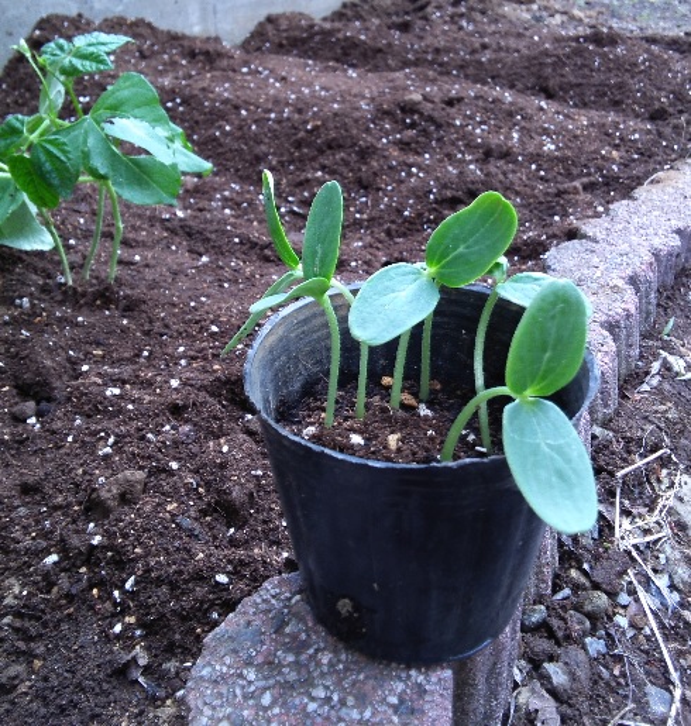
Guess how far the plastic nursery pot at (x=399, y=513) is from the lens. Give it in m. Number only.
0.311
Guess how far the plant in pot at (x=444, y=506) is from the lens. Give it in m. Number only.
0.307
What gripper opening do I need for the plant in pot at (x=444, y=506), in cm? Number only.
8.1
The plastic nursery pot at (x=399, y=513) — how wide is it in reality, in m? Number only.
0.102
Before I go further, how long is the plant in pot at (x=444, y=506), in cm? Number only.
12.8
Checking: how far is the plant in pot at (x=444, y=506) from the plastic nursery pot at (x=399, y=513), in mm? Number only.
12
